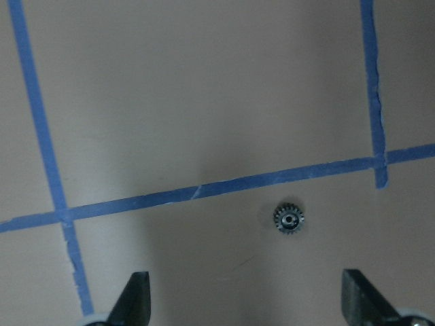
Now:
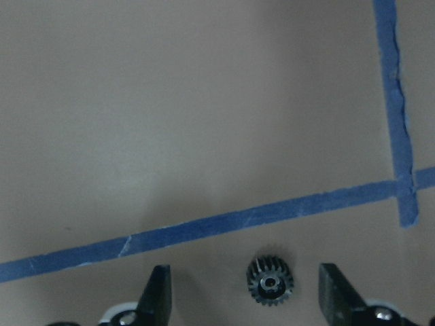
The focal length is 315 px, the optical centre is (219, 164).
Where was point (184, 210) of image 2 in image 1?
[236, 170]
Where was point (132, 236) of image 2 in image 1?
[202, 185]
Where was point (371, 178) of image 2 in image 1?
[357, 155]
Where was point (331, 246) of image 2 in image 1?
[330, 199]
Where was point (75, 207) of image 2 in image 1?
[167, 165]
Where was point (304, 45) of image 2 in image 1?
[319, 69]
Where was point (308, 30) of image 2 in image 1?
[321, 59]
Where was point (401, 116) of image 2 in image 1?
[378, 116]
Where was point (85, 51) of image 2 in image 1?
[182, 66]
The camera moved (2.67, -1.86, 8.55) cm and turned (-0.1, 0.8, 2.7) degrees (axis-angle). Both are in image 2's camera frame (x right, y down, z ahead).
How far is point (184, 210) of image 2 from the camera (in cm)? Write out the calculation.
Same point in image 1: (236, 170)
Lens distortion: small
Corrected for the turn = (236, 170) rotated by (0.1, -0.8, -2.7) degrees = (232, 169)
Shift in x = 232 − 184 = 48 px
Pixels from centre = 232 − 219 = 13 px
Depth = (focal length × move right − pixels from centre × move ahead) / shift = (315 × 2.67 − 13 × 8.55) / 48 = (841.05 − 111.15) / 48 = 729.9 / 48 = 15.2 cm
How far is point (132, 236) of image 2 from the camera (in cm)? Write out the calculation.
Same point in image 1: (202, 185)
Lens distortion: small
Corrected for the turn = (202, 185) rotated by (0.1, -0.8, -2.7) degrees = (199, 185)
Shift in x = 199 − 132 = 67 px
Pixels from centre = 199 − 219 = -20 px
Depth = (focal length × move right − pixels from centre × move ahead) / shift = (315 × 2.67 − (-20) × 8.55) / 67 = (841.05 − (-171)) / 67 = 1012.05 / 67 = 15.1 cm
